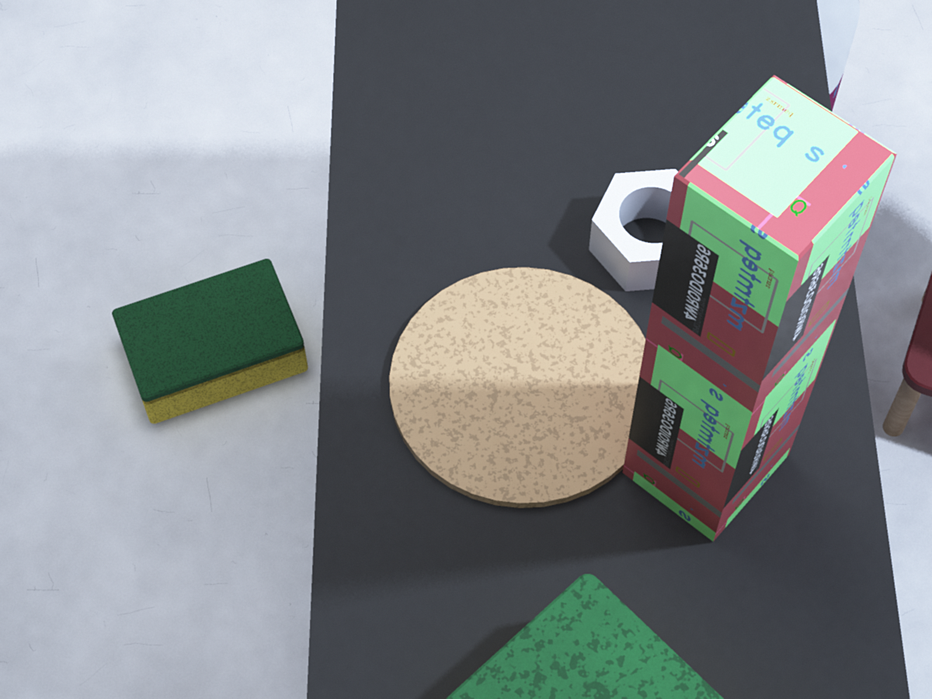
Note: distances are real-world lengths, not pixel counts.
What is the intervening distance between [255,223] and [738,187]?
569mm

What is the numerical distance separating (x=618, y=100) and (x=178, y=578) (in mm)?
353

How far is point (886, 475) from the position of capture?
90.0cm

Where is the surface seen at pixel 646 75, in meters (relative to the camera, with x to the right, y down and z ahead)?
(0.071, -0.108, 0.685)

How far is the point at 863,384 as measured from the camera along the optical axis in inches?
24.29

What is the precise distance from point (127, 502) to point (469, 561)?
14.01 inches

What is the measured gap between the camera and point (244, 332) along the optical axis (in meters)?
0.907

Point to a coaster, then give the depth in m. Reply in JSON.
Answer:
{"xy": [518, 387], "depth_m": 0.612}

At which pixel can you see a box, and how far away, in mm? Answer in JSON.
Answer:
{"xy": [748, 299], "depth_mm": 462}

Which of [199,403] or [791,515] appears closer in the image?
[791,515]

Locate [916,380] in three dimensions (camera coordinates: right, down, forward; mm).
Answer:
(221, 15, 852)

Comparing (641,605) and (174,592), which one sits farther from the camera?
(174,592)

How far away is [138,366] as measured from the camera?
2.944 feet

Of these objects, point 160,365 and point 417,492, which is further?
point 160,365

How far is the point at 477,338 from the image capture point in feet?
2.042

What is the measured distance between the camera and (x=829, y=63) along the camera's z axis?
31.71 inches

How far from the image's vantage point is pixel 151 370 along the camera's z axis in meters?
0.896

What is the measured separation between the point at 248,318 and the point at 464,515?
13.60 inches

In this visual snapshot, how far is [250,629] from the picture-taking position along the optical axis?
86.0 centimetres
